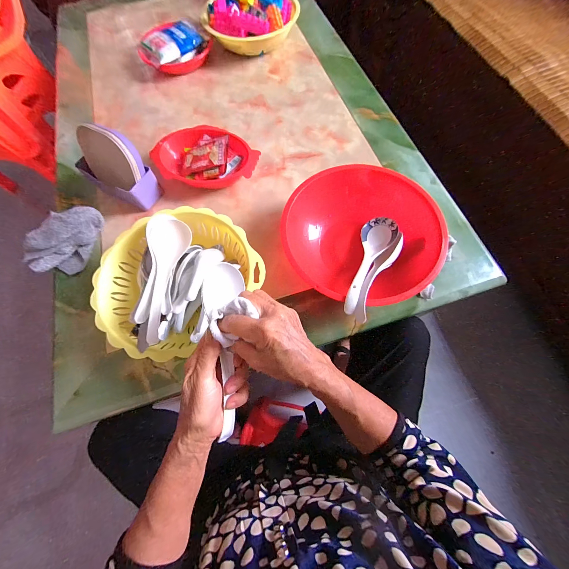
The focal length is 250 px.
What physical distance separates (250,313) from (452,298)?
1.215 feet

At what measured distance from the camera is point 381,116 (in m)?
0.576

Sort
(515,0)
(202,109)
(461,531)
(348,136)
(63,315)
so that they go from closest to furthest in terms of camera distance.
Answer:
(461,531)
(63,315)
(348,136)
(202,109)
(515,0)

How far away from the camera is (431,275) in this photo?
36.1 cm

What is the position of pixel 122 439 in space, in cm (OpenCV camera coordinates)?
(-30.6, 29.4, 47.1)

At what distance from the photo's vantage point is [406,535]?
0.218 metres

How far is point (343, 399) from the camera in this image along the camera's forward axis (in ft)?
0.886

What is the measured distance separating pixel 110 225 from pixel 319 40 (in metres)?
0.745

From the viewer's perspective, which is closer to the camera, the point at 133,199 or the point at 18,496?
the point at 133,199

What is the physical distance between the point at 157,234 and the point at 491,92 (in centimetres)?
104.8

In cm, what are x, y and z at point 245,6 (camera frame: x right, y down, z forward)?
(-9.7, -69.2, 61.8)

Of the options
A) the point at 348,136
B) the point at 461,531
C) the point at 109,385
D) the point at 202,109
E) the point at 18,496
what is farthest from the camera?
the point at 18,496

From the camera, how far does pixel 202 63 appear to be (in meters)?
0.654

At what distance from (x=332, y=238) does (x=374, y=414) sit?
29.5 centimetres

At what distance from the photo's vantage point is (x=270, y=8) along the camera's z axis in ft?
2.030

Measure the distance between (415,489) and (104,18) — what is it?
1362mm

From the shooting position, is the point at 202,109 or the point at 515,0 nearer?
the point at 202,109

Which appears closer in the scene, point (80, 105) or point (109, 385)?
point (109, 385)

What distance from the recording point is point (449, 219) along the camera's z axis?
476 millimetres

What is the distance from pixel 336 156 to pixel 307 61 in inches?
13.40

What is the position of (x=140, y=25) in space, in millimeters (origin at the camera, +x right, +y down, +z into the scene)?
(-447, -803, 769)

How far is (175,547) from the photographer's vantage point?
25.0cm

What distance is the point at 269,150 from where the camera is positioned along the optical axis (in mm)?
557
